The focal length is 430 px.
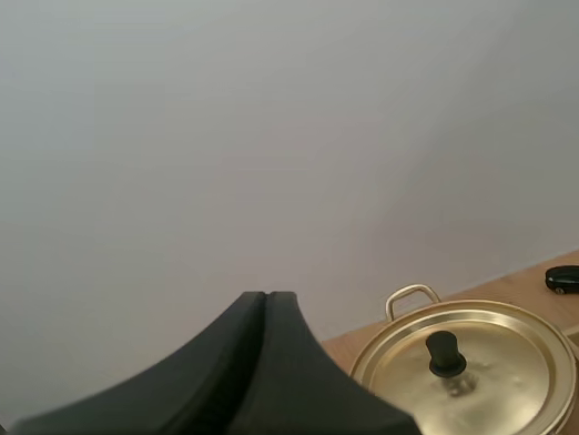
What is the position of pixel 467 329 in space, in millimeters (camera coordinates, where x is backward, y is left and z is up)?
(-367, -154, -97)

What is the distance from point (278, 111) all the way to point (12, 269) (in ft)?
1.193

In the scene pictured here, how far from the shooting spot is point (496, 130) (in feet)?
1.541

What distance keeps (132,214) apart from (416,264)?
34.1 cm

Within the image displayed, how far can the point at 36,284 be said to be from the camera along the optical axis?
0.531 meters

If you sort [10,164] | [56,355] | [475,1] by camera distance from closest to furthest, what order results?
[475,1] → [10,164] → [56,355]

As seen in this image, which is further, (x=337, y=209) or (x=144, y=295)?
(x=144, y=295)

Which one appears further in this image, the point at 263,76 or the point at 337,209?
the point at 337,209

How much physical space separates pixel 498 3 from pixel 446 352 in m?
0.356

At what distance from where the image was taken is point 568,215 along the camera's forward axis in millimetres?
504

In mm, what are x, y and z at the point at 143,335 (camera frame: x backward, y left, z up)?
(-556, 182, -148)

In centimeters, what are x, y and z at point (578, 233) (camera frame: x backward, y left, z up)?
(-51.1, -35.8, -2.0)

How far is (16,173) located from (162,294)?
0.210 metres

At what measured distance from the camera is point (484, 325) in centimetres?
36.5

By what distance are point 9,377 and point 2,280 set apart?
0.140 meters

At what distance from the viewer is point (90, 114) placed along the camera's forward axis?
1.525ft

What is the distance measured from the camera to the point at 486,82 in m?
0.453

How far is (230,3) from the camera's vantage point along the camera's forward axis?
16.87 inches

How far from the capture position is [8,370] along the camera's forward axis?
1.876 ft

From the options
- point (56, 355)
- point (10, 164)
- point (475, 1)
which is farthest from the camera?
point (56, 355)

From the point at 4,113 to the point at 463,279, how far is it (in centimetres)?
55.4

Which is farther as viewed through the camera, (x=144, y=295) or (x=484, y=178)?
(x=144, y=295)

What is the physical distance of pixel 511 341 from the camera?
0.333 metres
